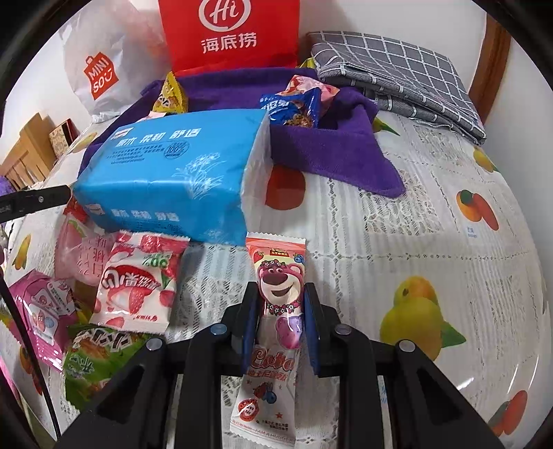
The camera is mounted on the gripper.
[request] Could you tell me how far apart the surface at (184, 239) and the surface at (316, 175) really are in inches?
[reply] Approximately 4.6 in
[request] Could you tell me how far apart the surface at (215, 179) and the surface at (132, 102) really are in inches?
[reply] Approximately 16.1 in
[request] Could you tell me how far apart the surface at (272, 278) and the surface at (226, 104) really are in inches?
[reply] Approximately 10.3 in
[request] Range to the surface at (213, 346) in inches?
[reply] Approximately 2.6 in
